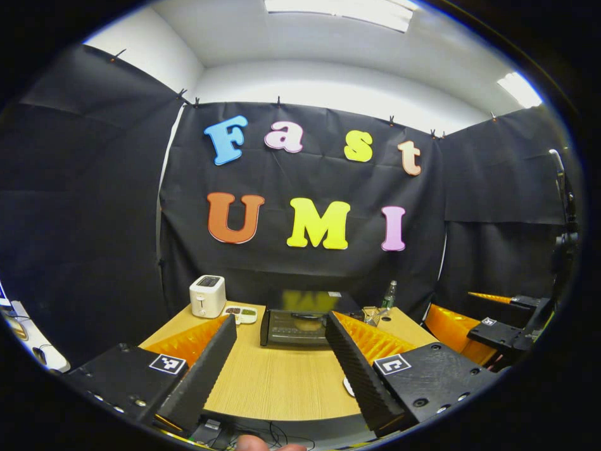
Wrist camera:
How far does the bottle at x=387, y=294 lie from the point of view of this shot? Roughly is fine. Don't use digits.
eight hundred thirty-two millimetres
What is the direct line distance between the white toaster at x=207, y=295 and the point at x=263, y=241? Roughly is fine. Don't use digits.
four hundred thirty-nine millimetres
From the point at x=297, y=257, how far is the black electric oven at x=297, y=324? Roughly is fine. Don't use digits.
five hundred five millimetres
